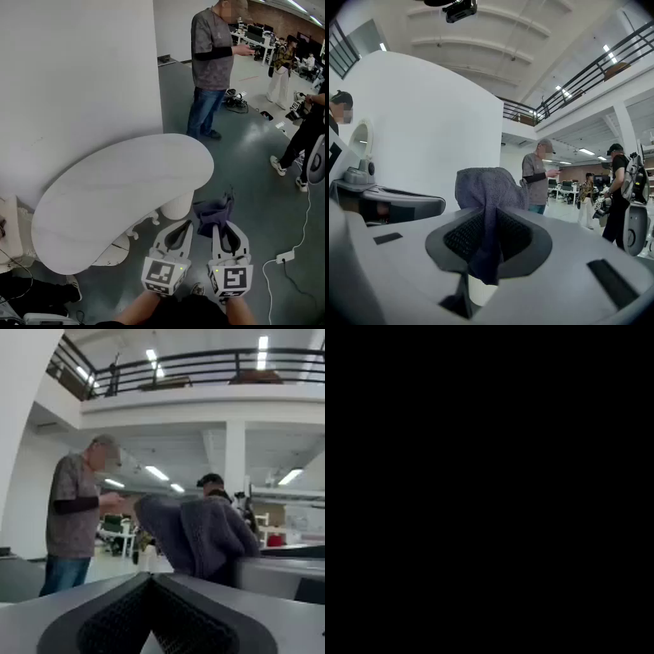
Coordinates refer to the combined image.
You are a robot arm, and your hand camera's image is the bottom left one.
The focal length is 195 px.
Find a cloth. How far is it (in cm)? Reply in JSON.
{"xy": [200, 535], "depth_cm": 11.2}
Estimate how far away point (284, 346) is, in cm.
271.2
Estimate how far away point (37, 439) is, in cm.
372.9
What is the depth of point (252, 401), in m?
2.081
